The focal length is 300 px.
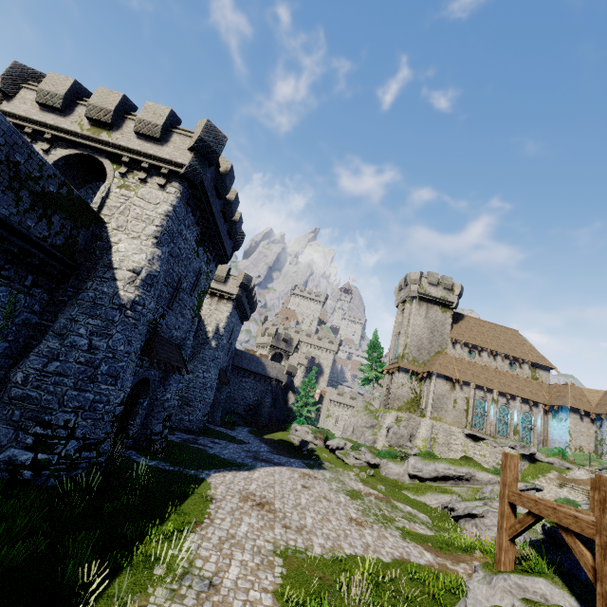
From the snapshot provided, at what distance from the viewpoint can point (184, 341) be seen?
70.4 feet

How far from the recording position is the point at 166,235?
1487cm

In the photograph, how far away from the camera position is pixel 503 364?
4241cm

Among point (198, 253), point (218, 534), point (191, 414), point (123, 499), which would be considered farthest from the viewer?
point (191, 414)

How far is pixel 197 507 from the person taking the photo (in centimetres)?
1159

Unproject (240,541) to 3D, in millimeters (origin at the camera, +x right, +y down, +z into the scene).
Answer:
(-2073, 7810, 9977)

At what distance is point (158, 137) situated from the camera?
1506cm

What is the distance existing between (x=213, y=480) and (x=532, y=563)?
1317cm

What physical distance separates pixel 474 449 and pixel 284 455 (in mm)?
21776

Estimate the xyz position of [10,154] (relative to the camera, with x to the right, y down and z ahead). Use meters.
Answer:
(-9.04, -4.61, 9.38)

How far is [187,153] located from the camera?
15.2 m

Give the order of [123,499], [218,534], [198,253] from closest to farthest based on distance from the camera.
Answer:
[218,534]
[123,499]
[198,253]

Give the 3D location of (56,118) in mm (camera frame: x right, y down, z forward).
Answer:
(-12332, -9255, 15148)

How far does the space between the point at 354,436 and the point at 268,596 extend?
122ft

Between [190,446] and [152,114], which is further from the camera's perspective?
[190,446]

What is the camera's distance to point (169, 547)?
8.52m

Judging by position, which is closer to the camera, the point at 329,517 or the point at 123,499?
the point at 123,499

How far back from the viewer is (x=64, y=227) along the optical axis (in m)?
12.1

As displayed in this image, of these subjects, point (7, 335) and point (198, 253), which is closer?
point (7, 335)

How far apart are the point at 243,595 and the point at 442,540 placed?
13447 mm

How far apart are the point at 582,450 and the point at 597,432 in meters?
2.74

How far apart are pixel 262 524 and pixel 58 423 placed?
8.47m

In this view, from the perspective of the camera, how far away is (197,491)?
13375mm
